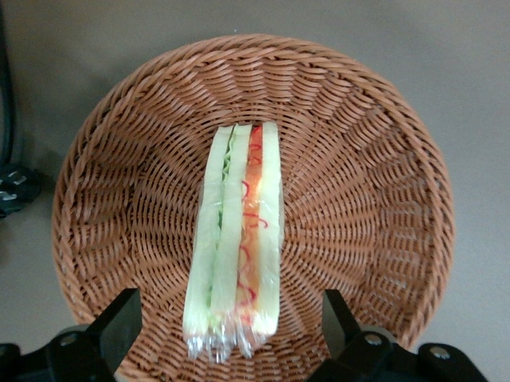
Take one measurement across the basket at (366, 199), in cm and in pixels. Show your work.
True size ≈ 28.7 cm
Edge pixels: (53, 208), (452, 208)
Size in pixels = 452 - 53 = 399 px
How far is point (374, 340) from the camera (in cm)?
10.3
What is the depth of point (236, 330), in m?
0.16
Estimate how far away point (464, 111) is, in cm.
26.9
